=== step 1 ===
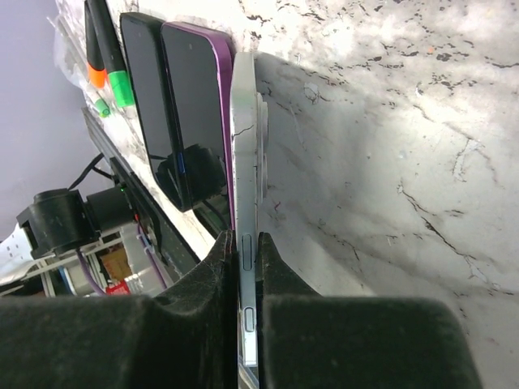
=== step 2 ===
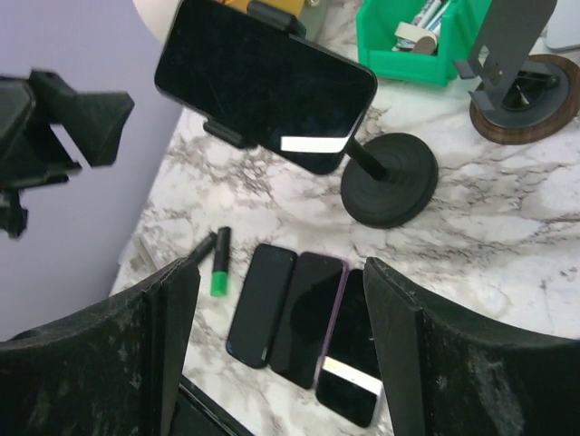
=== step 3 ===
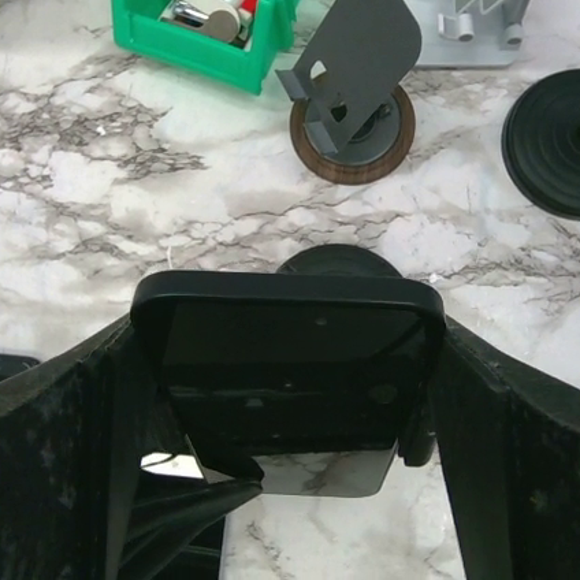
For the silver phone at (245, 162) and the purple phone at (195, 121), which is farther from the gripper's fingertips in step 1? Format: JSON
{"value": "purple phone"}
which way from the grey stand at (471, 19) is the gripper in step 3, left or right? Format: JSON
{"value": "left"}
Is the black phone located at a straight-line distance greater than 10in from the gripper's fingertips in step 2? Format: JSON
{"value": false}
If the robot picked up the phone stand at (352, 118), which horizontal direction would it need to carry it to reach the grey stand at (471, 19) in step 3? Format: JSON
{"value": "right"}
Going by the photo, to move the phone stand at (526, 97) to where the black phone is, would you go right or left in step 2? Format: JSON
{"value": "left"}
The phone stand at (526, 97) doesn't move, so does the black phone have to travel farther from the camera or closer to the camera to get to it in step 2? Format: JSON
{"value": "farther"}
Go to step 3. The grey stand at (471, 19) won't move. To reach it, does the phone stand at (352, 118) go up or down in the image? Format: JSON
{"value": "up"}
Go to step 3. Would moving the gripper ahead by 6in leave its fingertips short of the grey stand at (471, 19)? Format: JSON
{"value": true}
